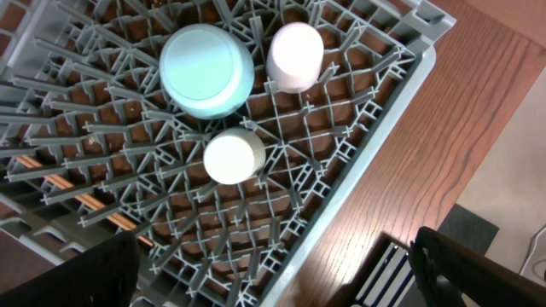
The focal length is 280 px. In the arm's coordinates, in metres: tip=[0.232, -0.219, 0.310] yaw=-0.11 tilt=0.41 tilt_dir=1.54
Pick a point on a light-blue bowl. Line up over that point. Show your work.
Light-blue bowl: at (206, 60)
Where the gripper would land: (279, 171)
Offset right in the picture: about -0.083 m
Offset up in the picture: about 0.136 m
Picture right, in the arm's axes = (cos(yaw), sin(yaw)) = (cos(-0.11), sin(-0.11)) = (0.994, -0.110)
Picture up, in the arm's axes = (-sin(yaw), cos(yaw)) = (0.110, 0.994)
Move = offset right * picture right + offset up * picture up = -0.083 * (0.994, -0.110) + 0.136 * (0.110, 0.994) = (-0.068, 0.144) m
Goal = tip + move = (0.232, -0.219) + (-0.068, 0.144) = (0.164, -0.075) m
Distance to move = sqrt((-0.068)^2 + 0.144^2) = 0.159 m
Lined up before the move (within 0.02 m)? 0.159 >= 0.02, so no
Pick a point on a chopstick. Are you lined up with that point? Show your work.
Chopstick: at (94, 204)
Where the gripper would land: (279, 171)
Offset right in the picture: about -0.278 m
Offset up in the picture: about -0.052 m
Picture right, in the arm's axes = (cos(yaw), sin(yaw)) = (cos(-0.11), sin(-0.11)) = (0.994, -0.110)
Picture up, in the arm's axes = (-sin(yaw), cos(yaw)) = (0.110, 0.994)
Move = offset right * picture right + offset up * picture up = -0.278 * (0.994, -0.110) + (-0.052) * (0.110, 0.994) = (-0.282, -0.021) m
Goal = tip + move = (0.232, -0.219) + (-0.282, -0.021) = (-0.050, -0.240) m
Distance to move = sqrt((-0.282)^2 + (-0.021)^2) = 0.283 m
Lined up (within 0.02 m)? 0.283 >= 0.02, so no
